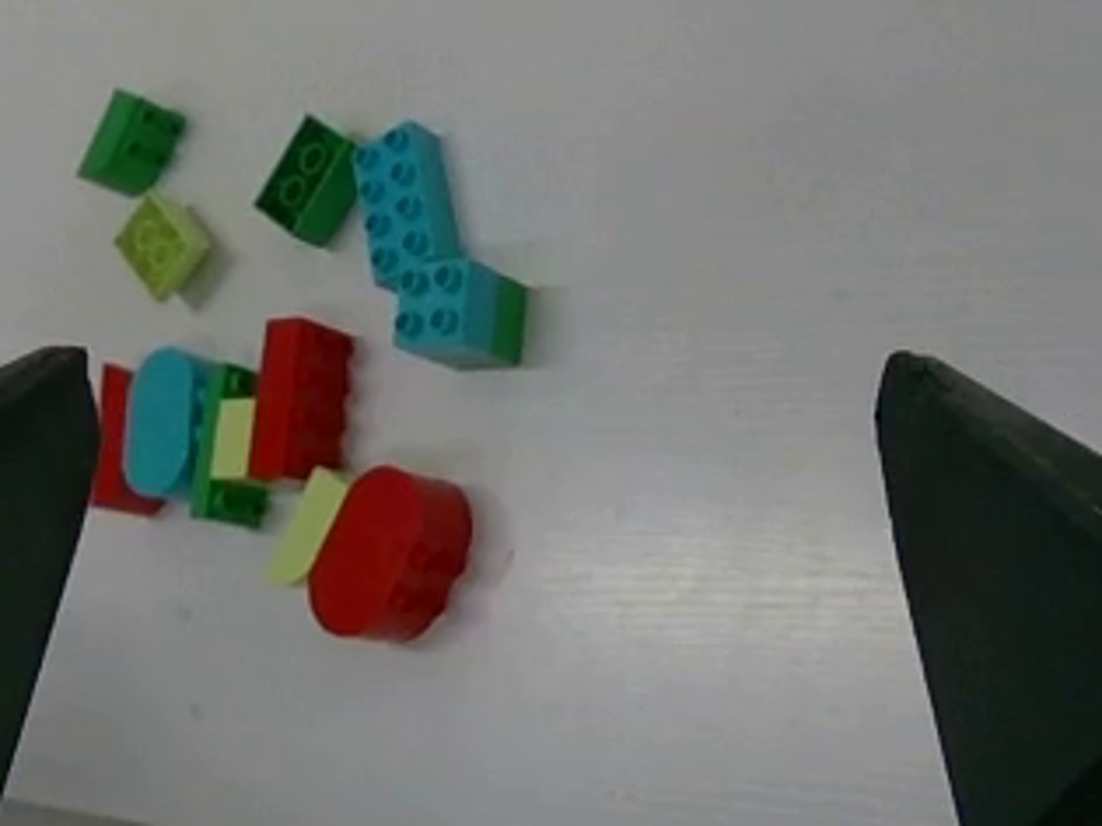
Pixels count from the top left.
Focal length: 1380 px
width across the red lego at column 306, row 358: 34 millimeters
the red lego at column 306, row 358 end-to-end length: 61 millimeters
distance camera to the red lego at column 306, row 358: 540 millimeters
